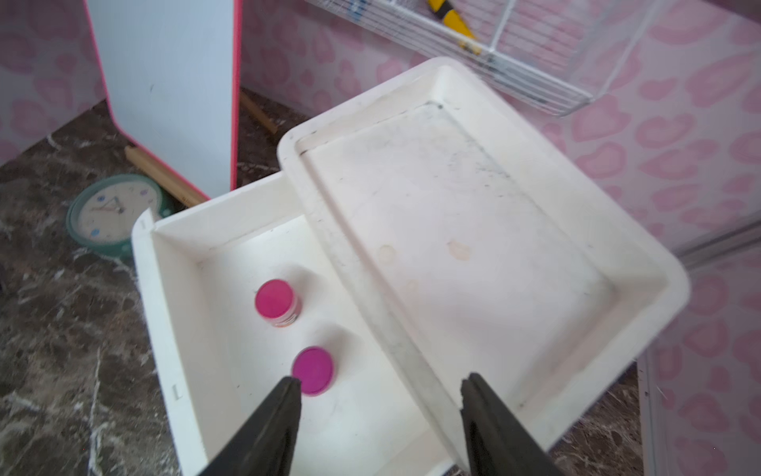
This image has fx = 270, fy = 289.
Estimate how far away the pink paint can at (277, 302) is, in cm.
22.5
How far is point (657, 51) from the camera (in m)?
0.339
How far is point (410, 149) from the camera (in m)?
0.252
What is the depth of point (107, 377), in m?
0.343
